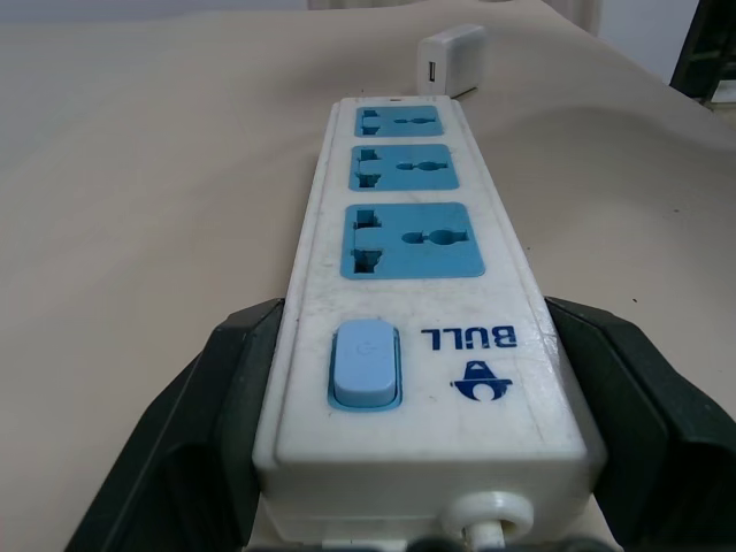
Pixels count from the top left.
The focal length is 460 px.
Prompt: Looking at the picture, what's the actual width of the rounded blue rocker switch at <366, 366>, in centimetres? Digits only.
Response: 1.2

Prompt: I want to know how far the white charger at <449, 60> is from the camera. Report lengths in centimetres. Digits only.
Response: 24.7

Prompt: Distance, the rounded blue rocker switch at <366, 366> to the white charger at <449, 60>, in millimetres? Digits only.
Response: 223

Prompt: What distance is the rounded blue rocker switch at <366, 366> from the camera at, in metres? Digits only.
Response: 0.075

